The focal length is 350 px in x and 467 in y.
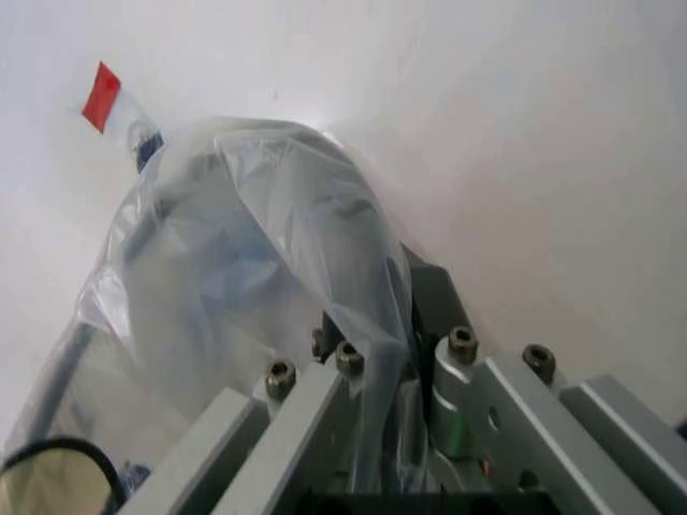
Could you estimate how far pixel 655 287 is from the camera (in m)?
0.356

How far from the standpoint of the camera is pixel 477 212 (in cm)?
35.4

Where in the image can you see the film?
(257, 246)

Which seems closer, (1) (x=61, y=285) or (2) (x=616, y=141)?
(2) (x=616, y=141)

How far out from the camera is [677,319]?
362mm

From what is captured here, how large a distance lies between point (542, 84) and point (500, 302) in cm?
16.6

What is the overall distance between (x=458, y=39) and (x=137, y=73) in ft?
1.038

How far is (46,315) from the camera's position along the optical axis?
0.441 m

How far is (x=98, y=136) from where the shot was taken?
0.373 m

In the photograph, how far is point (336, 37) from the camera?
1.067ft

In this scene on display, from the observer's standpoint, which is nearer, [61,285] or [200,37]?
[200,37]

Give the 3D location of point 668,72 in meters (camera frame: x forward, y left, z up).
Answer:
(0.307, -0.291, 0.124)

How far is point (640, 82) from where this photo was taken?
0.311m

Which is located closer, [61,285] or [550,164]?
[550,164]

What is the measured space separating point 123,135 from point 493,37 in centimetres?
37.8

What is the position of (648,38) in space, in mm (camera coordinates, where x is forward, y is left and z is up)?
(301, -269, 145)

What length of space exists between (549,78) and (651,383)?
0.929 ft

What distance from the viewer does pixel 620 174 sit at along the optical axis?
33.2 cm
